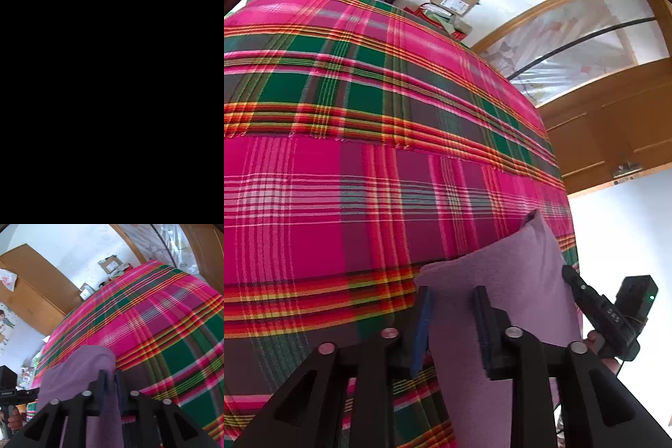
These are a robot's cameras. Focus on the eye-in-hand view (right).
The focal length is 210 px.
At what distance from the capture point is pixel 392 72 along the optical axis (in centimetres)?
19.0

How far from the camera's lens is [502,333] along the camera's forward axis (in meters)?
0.08

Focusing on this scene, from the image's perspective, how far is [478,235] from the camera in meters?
0.21

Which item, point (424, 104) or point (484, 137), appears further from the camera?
point (484, 137)

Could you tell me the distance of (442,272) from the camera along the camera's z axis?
0.13 meters

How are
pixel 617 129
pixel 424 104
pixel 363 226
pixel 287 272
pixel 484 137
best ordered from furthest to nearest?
1. pixel 617 129
2. pixel 484 137
3. pixel 424 104
4. pixel 363 226
5. pixel 287 272

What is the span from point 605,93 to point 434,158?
166.9cm

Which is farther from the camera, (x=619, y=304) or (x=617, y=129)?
(x=617, y=129)

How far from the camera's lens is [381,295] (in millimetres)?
133

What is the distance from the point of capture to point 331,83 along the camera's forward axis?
0.454ft

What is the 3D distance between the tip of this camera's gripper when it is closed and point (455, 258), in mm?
56

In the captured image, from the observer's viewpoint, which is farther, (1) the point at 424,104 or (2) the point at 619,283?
(2) the point at 619,283

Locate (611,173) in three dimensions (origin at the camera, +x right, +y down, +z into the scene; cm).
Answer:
(82.4, -27.4, 83.1)

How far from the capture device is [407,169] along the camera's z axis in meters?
0.17

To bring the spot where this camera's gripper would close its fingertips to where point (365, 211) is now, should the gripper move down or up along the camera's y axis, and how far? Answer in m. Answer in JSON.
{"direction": "up", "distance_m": 0.052}

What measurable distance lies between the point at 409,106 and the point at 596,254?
4.394 ft

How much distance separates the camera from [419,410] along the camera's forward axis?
4.66 inches

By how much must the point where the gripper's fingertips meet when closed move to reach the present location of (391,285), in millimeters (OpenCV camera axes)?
(-43, 0, 11)

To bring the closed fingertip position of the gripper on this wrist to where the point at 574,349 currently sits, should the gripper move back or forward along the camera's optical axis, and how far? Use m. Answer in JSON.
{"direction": "back", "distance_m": 0.065}

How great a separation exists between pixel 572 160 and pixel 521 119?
0.91m

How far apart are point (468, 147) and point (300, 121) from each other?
0.590ft

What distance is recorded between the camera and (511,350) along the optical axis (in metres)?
0.07

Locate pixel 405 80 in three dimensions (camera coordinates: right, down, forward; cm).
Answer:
(-4.9, -16.2, 19.8)

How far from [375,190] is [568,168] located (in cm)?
123.4

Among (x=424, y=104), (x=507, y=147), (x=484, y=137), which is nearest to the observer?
(x=424, y=104)

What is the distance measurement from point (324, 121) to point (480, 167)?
0.17 metres

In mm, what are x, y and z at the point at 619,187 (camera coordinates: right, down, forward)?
(1065, -248, 1009)
